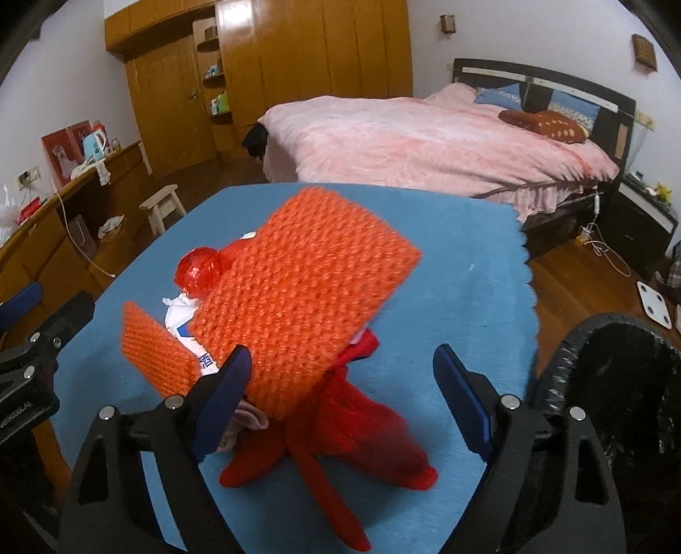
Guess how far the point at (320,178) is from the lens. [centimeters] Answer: 54.3 cm
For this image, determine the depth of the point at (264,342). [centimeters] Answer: 15.9 cm
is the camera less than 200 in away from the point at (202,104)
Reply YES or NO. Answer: YES
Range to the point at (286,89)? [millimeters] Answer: 2361 mm
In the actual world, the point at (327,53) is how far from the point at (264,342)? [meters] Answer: 3.300 m
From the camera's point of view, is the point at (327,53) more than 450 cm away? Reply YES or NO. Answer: NO
